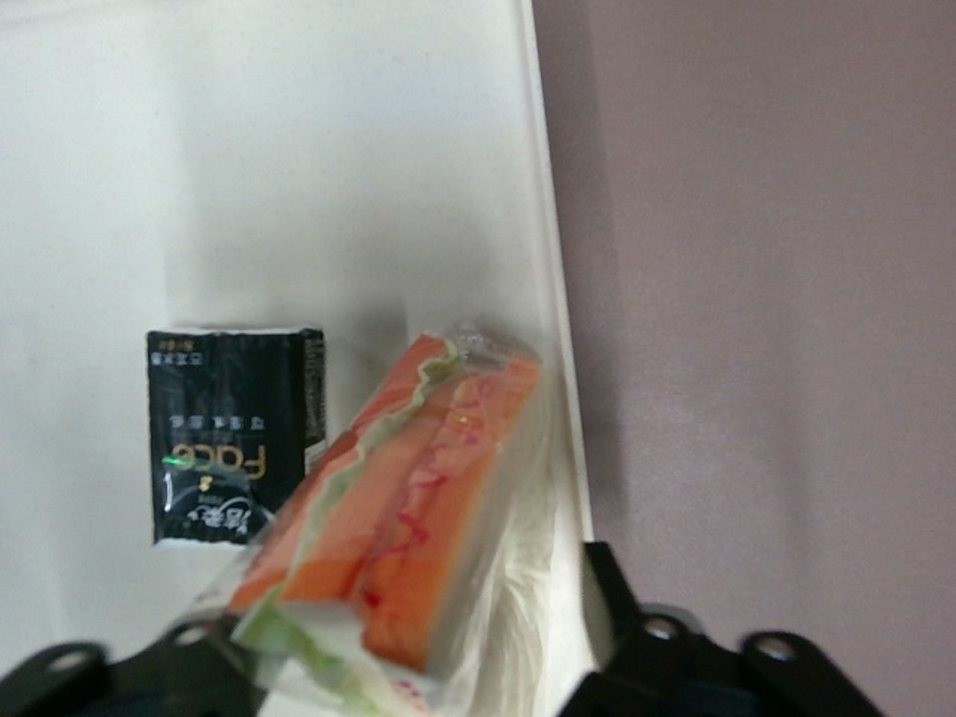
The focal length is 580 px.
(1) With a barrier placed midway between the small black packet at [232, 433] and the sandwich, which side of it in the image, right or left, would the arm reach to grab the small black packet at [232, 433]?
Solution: left
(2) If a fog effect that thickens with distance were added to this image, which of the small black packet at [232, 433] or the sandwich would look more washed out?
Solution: the small black packet
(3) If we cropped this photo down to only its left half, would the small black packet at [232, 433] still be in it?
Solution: yes
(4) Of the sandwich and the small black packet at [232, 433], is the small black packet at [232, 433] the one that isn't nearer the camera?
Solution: yes
